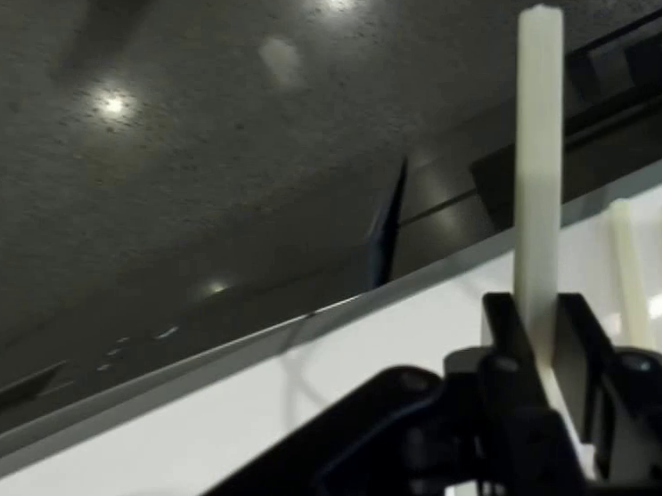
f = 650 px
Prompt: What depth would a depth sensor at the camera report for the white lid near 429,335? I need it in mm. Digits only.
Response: No white lid in view

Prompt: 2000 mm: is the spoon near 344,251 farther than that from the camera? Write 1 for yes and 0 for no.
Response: Can't see any spoon

